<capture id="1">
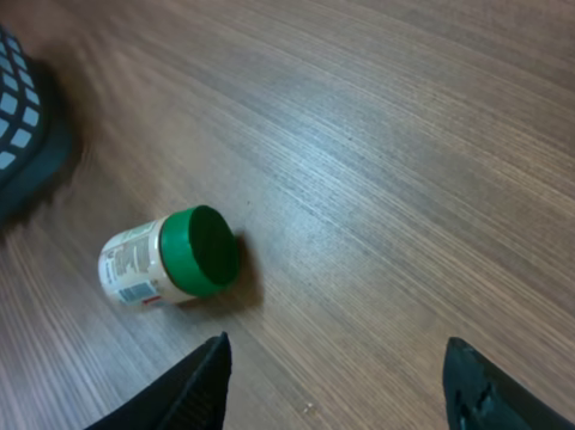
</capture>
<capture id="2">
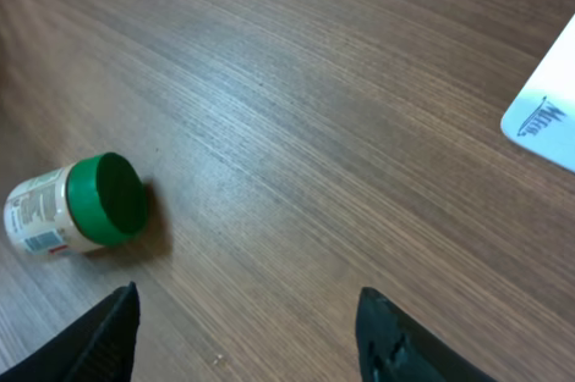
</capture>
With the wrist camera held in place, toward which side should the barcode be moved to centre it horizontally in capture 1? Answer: Right.
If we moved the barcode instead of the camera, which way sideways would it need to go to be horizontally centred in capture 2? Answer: Right.
